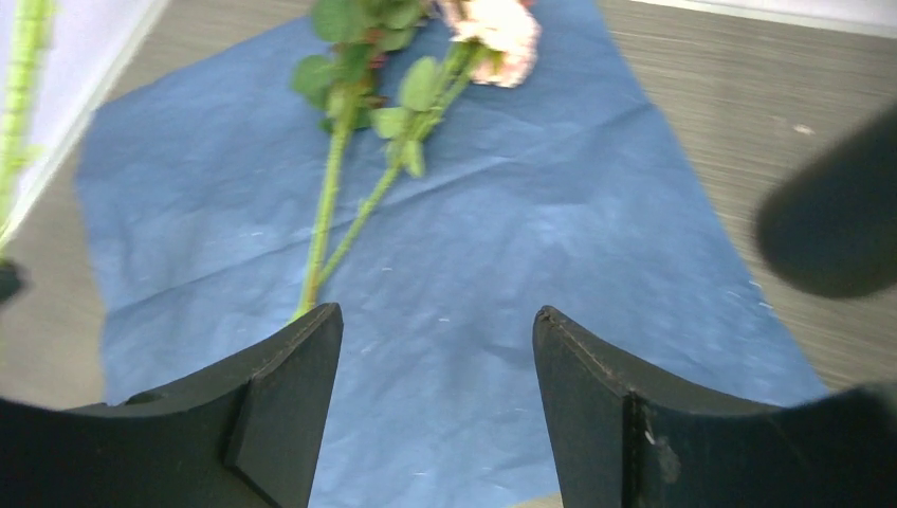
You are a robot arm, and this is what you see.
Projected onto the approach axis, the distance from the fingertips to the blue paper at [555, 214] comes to 7.6 inches.
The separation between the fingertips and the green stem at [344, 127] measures 12.5 inches.
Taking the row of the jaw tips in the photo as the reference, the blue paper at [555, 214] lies above it.
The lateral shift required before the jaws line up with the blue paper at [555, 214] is 3.9 inches right.
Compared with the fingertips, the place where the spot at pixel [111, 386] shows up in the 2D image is lower.
